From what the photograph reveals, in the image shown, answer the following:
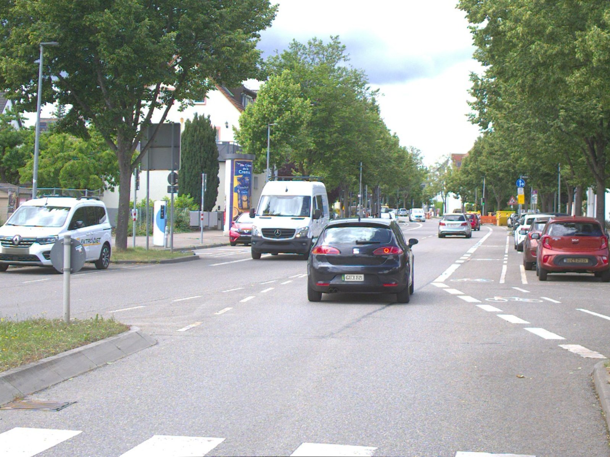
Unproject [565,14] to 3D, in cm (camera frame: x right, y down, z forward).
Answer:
(610, -499, 3066)

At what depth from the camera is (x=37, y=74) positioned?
37.5 meters

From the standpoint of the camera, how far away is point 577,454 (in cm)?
840

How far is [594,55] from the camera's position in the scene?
2930cm

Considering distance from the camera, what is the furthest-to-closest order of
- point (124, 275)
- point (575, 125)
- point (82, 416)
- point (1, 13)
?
1. point (575, 125)
2. point (1, 13)
3. point (124, 275)
4. point (82, 416)

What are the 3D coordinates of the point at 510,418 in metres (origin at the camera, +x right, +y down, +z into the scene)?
(1.53, 1.41, 9.74)

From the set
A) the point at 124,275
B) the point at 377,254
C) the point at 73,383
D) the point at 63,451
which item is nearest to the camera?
the point at 63,451

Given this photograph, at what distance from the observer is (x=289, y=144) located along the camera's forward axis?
73630mm

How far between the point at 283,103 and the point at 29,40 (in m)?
36.7

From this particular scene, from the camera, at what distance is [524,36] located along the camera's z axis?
102 ft

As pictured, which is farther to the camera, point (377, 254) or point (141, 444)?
point (377, 254)

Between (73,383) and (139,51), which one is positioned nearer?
(73,383)

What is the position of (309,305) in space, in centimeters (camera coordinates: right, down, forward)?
(6, 125, 2149)

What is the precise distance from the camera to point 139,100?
127 feet

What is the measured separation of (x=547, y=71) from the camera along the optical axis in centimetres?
3189

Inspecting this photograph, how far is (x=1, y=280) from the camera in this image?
27875mm

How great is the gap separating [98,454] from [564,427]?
3431mm

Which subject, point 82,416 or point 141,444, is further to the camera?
point 82,416

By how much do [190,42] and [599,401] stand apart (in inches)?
1165

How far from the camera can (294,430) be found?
29.7ft

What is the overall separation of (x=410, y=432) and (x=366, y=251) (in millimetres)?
12121

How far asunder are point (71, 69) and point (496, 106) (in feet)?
68.8

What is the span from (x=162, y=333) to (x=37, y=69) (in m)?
23.1
